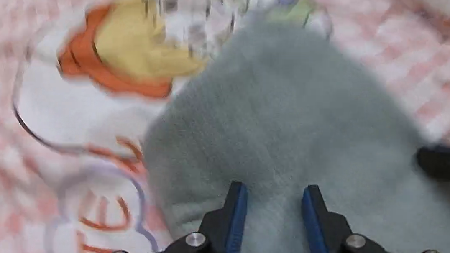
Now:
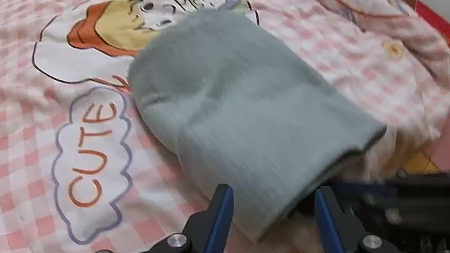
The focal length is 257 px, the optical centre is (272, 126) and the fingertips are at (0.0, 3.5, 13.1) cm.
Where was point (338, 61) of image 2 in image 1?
[436, 97]
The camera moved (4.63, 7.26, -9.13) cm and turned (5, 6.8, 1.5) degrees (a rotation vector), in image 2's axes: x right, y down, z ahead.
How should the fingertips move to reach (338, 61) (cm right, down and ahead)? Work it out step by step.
Match in image 1: (436, 97)
Lens distortion: too large to triangulate
Depth by eye: about 32.4 cm
Right of the camera: about 8.8 cm
Down from the camera: about -8.6 cm
Offset = (right, down, depth) - fingertips = (8.8, -8.6, 32.4) - (0.0, 3.5, 13.1) = (8.8, -12.1, 19.3) cm
Would the fingertips close on that exact spot? no
